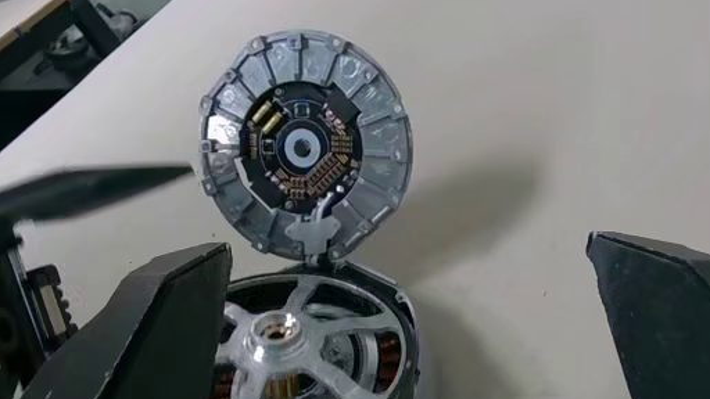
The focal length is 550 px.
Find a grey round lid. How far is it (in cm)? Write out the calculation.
Pixel: (305, 135)
Edge pixels: (229, 68), (382, 221)
Span in the image = sqrt((382 - 229)^2 + (221 - 68)^2) = 216 px
Real span: about 8.5 cm
Depth = focal length * real span / span in the image = 550 * 8.5 / 216 = 21.6 cm
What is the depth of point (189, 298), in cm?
8.2
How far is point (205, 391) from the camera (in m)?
0.087
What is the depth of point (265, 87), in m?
0.217
